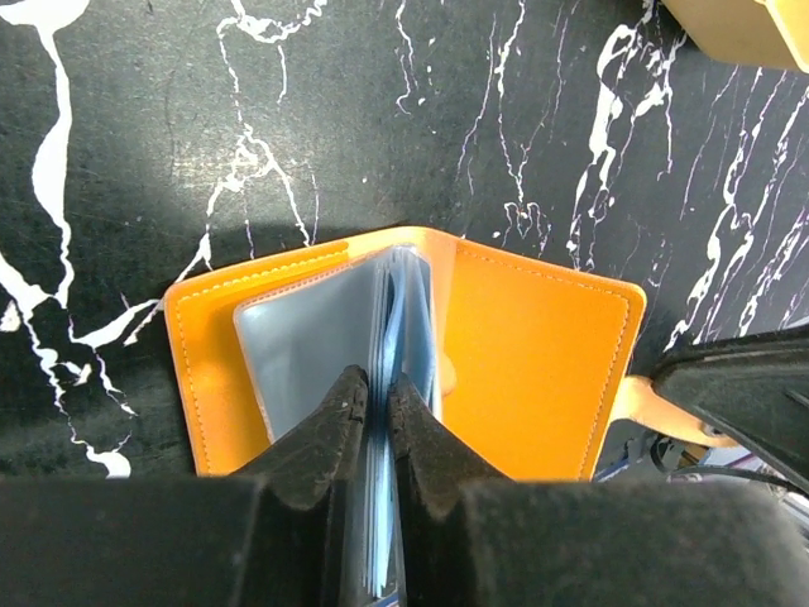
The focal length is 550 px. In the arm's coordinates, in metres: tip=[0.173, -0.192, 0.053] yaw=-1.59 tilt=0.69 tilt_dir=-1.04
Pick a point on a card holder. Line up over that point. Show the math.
Card holder: pixel (530, 367)
Spot straight below the gripper: (341, 342)
Offset right in the picture ≈ 0.050 m
Offset up in the picture ≈ -0.012 m
Picture right, in the arm's axes = (cos(yaw), sin(yaw)) = (cos(-1.59), sin(-1.59)) = (-0.019, -1.000)
Picture up, in the arm's axes = (-sin(yaw), cos(yaw)) = (1.000, -0.019)
Move = offset right × picture right + offset up × picture up = 0.050 × (-0.019, -1.000) + (-0.012) × (1.000, -0.019) = (-0.013, -0.050) m
Goal = tip + move = (0.173, -0.192) + (-0.013, -0.050) = (0.160, -0.242) m
Distance to move = √((-0.013)² + (-0.050)²) = 0.052 m
Lined up before moving (within 0.02 m)? 0.052 ≥ 0.02, so no
